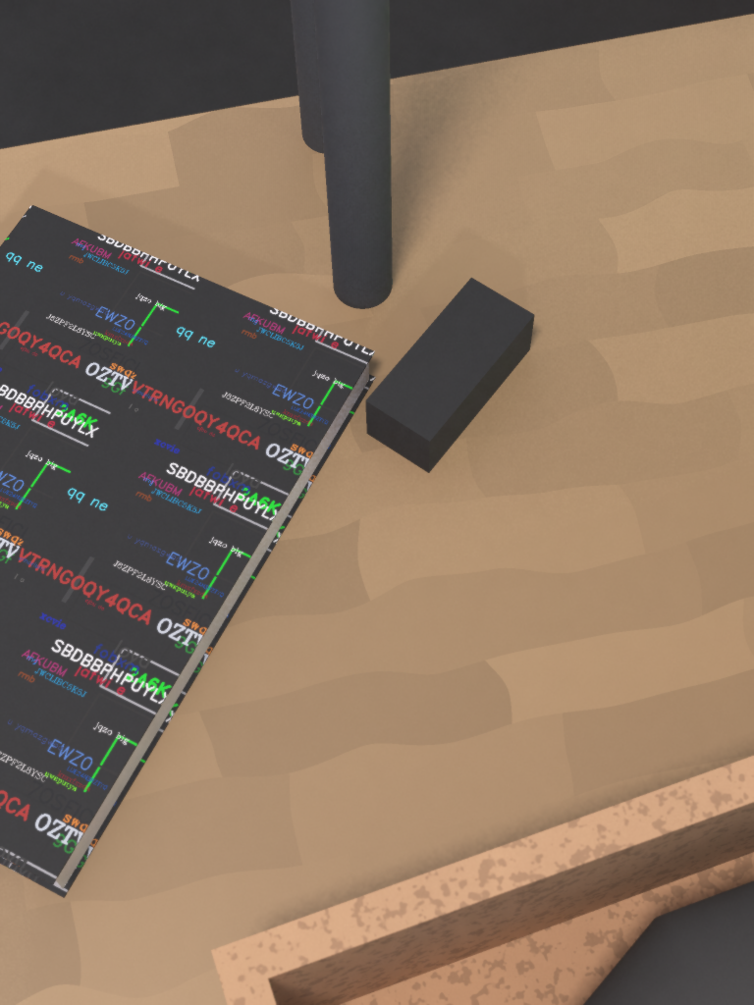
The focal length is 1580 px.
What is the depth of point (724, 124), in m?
0.612
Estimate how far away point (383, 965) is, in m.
0.433
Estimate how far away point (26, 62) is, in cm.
150.5
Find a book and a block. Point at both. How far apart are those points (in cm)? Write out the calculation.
Book: at (133, 507), depth ~ 52.1 cm
Block: at (449, 374), depth ~ 53.7 cm
Offset in the image plane ~ 11.4 cm
Depth offset = 53.7 - 52.1 = 1.6 cm
Straight-line distance = sqrt(offset in the image plane**2 + depth offset**2) = sqrt(11.4**2 + 1.6**2) = 11.5 cm
